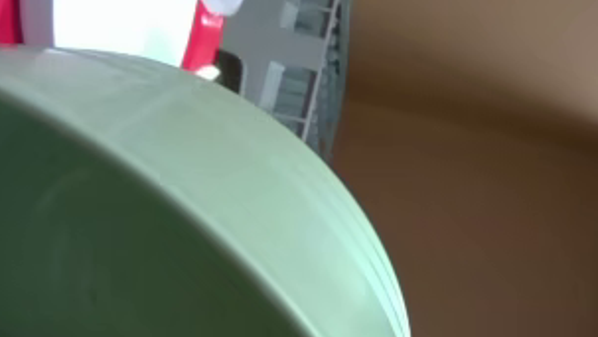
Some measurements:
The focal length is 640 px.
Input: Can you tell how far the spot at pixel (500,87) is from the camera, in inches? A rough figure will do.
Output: 37 in
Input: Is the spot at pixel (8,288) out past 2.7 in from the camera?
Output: yep
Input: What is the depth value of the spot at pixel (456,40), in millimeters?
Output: 839 mm
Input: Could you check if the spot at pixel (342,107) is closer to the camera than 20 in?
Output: nope
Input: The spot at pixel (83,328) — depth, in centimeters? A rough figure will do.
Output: 14 cm
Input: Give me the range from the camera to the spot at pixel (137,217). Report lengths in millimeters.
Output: 133 mm
